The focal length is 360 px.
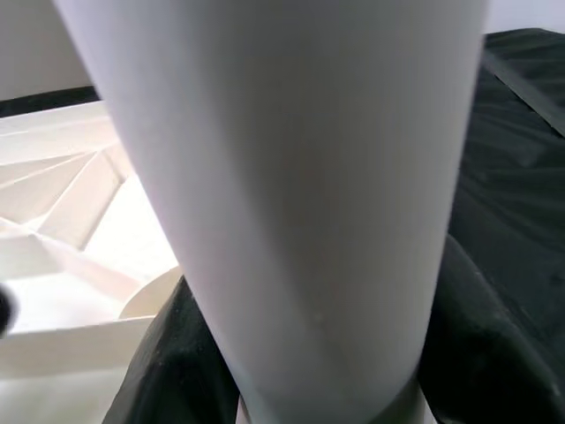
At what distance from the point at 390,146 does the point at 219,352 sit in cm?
4.4

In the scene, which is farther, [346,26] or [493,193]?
[493,193]

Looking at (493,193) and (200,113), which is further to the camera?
(493,193)

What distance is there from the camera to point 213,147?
0.048 meters

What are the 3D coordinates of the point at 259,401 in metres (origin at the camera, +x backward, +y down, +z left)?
(-0.063, 0.035, 0.004)

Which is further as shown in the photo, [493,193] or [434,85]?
[493,193]

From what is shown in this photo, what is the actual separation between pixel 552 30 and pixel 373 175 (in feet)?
1.752

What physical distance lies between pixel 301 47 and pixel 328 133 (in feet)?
0.036

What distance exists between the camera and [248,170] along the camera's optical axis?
0.161 ft

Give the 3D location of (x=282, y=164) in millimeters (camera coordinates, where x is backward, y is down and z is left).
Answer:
(-48, -6, 0)

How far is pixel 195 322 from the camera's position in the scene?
0.203 feet

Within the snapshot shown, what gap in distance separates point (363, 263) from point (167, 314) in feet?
0.121

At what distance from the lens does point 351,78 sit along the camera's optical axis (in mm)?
43

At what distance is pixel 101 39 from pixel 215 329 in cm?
4.6

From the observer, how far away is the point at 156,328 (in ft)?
0.209

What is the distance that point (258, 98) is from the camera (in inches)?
1.74

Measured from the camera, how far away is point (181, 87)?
0.045 m

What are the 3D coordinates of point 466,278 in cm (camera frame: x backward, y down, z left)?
(-6.2, 1.2, -3.2)

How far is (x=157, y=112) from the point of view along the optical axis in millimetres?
48

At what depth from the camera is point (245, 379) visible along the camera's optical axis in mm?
62
